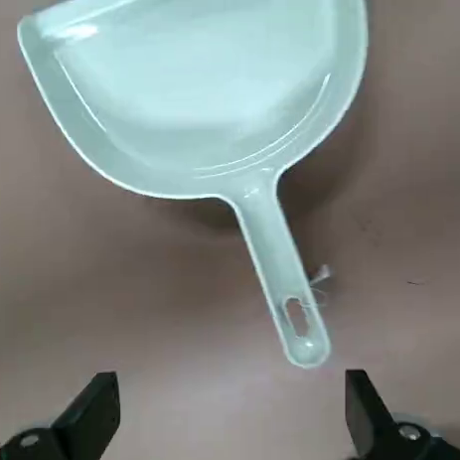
Q1. How should the TCP move, along its own three axes, to reach the handle at (x=256, y=205)? No need to be exact. Reply in plain English.
A1. Roughly 1 cm to the right, 7 cm up and 10 cm forward.

